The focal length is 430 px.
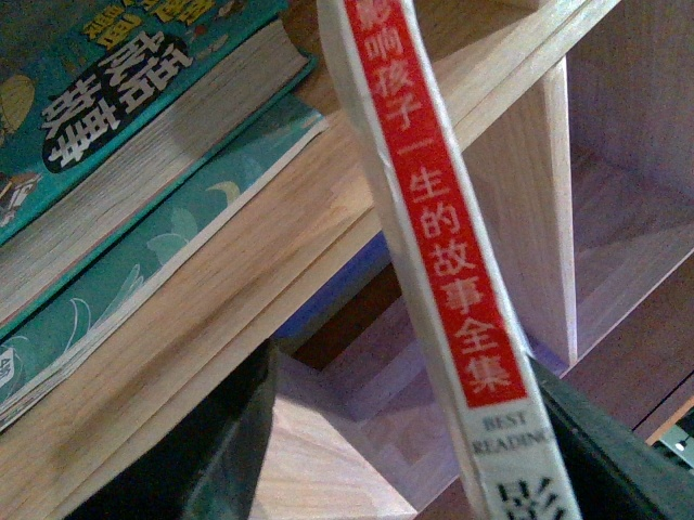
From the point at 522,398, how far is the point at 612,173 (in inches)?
32.36

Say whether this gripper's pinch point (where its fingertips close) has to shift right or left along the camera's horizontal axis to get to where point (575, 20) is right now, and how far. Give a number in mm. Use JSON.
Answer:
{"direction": "right", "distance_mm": 90}

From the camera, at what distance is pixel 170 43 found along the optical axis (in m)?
0.219

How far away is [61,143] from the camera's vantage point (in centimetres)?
20.9

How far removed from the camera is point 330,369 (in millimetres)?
799

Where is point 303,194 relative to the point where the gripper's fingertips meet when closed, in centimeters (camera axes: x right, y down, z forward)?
(-2.8, -5.3, 9.0)

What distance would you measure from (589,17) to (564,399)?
0.185 metres

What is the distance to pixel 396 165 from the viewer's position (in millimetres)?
66

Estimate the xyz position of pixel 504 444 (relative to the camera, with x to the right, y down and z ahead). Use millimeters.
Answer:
(23, 26, 62)

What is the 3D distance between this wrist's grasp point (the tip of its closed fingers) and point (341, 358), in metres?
0.717

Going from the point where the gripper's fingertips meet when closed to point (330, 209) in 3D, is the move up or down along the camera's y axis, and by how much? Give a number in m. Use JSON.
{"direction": "up", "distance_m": 0.045}

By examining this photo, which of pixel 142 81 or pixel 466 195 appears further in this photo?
pixel 142 81

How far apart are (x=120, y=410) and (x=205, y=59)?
0.162 metres

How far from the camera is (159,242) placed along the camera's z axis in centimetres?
20.6

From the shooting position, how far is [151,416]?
18.8 cm

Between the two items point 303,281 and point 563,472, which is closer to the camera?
point 563,472

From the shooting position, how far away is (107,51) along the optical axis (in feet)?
0.817

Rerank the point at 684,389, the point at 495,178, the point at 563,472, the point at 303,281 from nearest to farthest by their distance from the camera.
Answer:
the point at 563,472 → the point at 303,281 → the point at 495,178 → the point at 684,389

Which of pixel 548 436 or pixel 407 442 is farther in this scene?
pixel 407 442

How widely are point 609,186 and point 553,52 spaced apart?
64.9 cm

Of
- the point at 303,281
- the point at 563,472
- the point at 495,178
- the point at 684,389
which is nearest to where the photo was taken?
the point at 563,472

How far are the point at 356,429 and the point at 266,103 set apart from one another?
1.938ft

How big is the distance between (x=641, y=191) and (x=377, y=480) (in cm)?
61.7

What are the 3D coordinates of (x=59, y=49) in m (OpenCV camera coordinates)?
(-0.188, -0.142, 0.281)

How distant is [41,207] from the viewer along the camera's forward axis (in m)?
0.188

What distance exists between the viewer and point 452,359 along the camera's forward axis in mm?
64

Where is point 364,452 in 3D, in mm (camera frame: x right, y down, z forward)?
(28, 276, 638)
